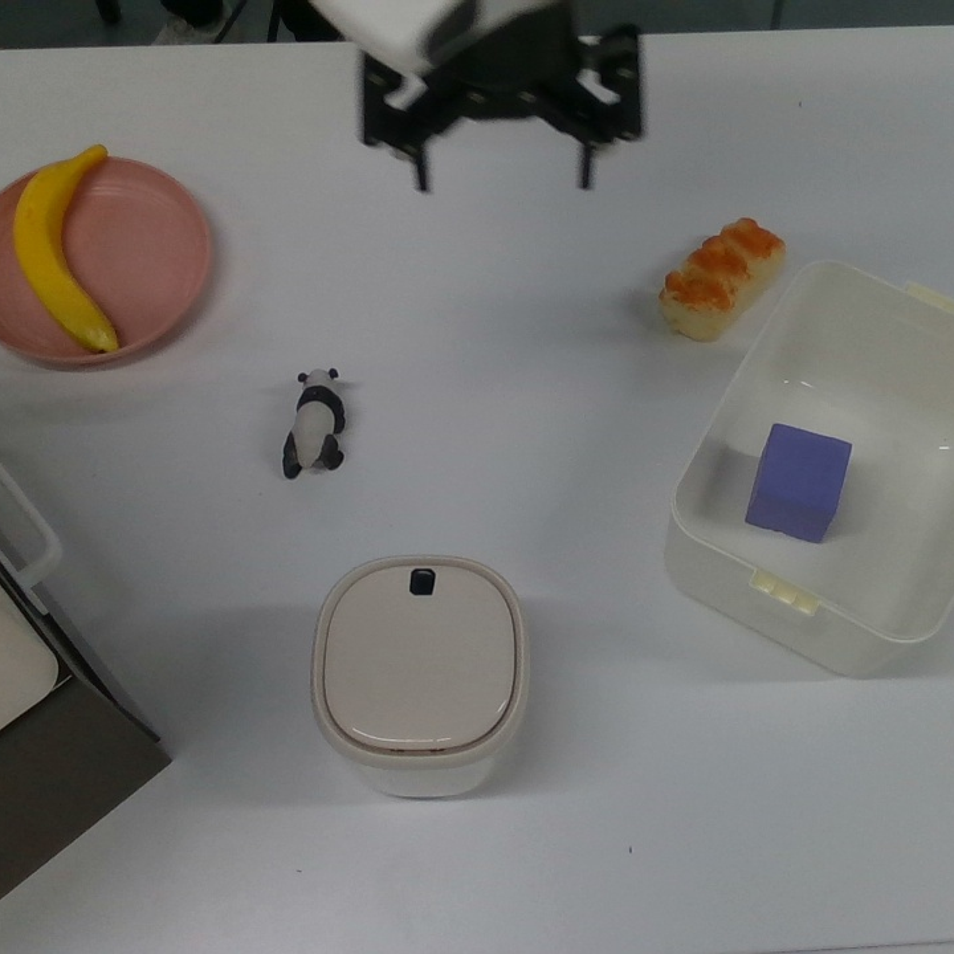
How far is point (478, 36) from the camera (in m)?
0.531
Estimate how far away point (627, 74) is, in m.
0.587
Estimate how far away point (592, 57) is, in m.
0.589
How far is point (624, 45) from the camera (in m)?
0.588
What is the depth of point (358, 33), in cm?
48.5
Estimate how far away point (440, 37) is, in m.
0.489
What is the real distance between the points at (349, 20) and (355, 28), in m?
0.004
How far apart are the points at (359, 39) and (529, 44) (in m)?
0.090
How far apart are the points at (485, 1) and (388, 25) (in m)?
0.045
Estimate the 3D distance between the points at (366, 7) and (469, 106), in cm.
12.5
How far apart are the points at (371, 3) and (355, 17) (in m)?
0.009
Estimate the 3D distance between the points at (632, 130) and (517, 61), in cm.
10.1
